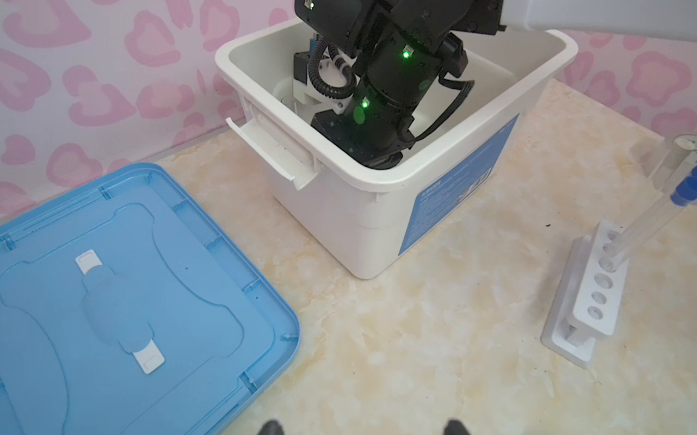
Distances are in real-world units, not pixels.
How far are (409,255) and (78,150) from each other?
0.441m

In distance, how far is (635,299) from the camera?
39.9 cm

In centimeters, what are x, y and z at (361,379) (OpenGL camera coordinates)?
(1.2, -14.3, -34.0)

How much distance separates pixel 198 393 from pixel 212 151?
0.318m

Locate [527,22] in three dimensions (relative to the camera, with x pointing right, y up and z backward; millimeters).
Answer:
(111, 113, -227)

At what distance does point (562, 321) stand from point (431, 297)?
135 millimetres

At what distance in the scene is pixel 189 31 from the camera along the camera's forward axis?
0.491 m

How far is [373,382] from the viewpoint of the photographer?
1.109 feet

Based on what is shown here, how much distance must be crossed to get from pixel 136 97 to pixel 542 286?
1.811 feet

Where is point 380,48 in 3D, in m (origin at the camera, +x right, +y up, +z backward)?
(0.026, 0.129, -0.302)

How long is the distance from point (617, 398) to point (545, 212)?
0.220 m

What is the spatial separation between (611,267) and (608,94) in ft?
1.547

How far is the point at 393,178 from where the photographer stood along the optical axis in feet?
0.842

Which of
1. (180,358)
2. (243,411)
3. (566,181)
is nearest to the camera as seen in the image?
(243,411)

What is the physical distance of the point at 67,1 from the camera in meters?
0.401

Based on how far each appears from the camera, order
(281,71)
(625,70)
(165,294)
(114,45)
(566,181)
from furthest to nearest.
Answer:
(625,70) → (566,181) → (114,45) → (281,71) → (165,294)

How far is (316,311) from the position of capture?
381mm

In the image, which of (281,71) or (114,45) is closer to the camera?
(281,71)

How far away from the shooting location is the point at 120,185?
1.564 feet

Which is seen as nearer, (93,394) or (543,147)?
(93,394)

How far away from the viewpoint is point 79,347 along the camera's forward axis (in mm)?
347

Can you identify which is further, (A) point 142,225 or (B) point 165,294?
(A) point 142,225

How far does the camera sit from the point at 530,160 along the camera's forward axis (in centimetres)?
54.1
